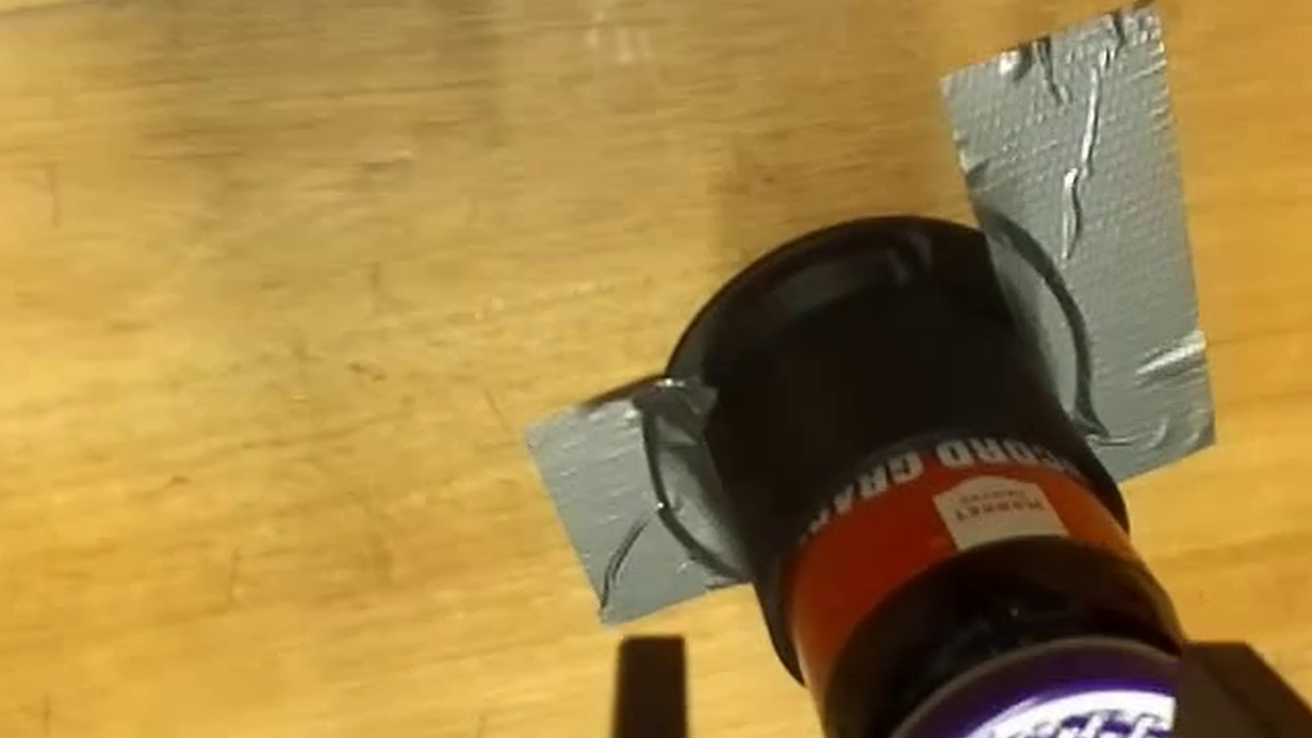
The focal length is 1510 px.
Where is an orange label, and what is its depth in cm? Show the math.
Location: (953, 494)
Edges: (788, 600), (1077, 477)
Span in the image = sqrt((1077 - 788)^2 + (600 - 477)^2) = 314 px
True span: about 6.2 cm
Distance from the camera = focal length * true span / span in the image = 1510 * 6.2 / 314 = 29.8 cm
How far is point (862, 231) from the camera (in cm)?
34.3
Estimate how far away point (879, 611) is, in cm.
27.9
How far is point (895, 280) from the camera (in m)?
0.340
